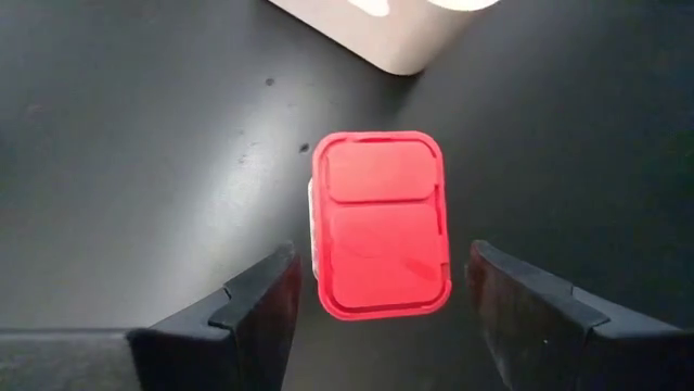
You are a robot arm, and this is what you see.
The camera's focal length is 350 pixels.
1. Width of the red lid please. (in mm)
approximately 47 mm
